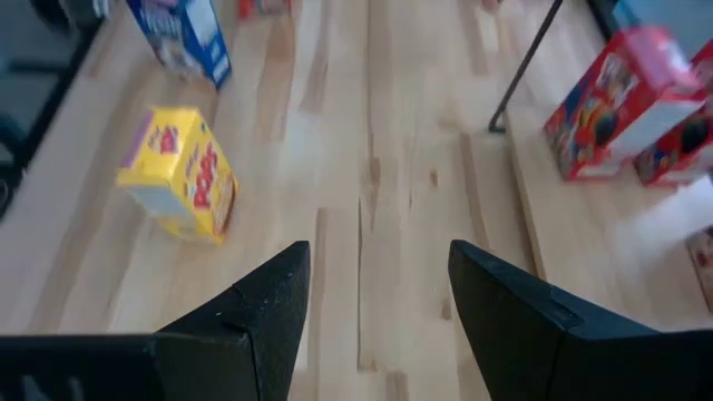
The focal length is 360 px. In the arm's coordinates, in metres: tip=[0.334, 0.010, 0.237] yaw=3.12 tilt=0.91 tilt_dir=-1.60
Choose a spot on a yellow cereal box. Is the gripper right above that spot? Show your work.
Yellow cereal box: at (176, 177)
Going straight down, the gripper lands at: (365, 363)
Gap right in the image ≈ -0.141 m
Gap up in the image ≈ 0.109 m
Image right, in the arm's axes = (cos(yaw), sin(yaw)) = (cos(3.12), sin(3.12)) = (-1.000, 0.022)
Image up, in the arm's axes = (-sin(yaw), cos(yaw)) = (-0.022, -1.000)
Move = gap right × image right + gap up × image up = -0.141 × (-1.000, 0.022) + 0.109 × (-0.022, -1.000) = (0.139, -0.112) m
Goal = tip + move = (0.334, 0.010) + (0.139, -0.112) = (0.473, -0.102) m
Distance to move = √(0.139² + (-0.112)²) = 0.179 m
Lined up (within 0.02 m)? 0.179 ≥ 0.02, so no
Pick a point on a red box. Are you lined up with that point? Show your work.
Red box: at (674, 162)
Going straight down, the gripper lands at: (365, 363)
Gap right in the image ≈ 0.276 m
Gap up in the image ≈ 0.154 m
Image right, in the arm's axes = (cos(yaw), sin(yaw)) = (cos(3.12), sin(3.12)) = (-1.000, 0.022)
Image up, in the arm's axes = (-sin(yaw), cos(yaw)) = (-0.022, -1.000)
Move = gap right × image right + gap up × image up = 0.276 × (-1.000, 0.022) + 0.154 × (-0.022, -1.000) = (-0.279, -0.148) m
Goal = tip + move = (0.334, 0.010) + (-0.279, -0.148) = (0.055, -0.138) m
Distance to move = √((-0.279)² + (-0.148)²) = 0.316 m
Lined up (within 0.02 m)? 0.316 ≥ 0.02, so no
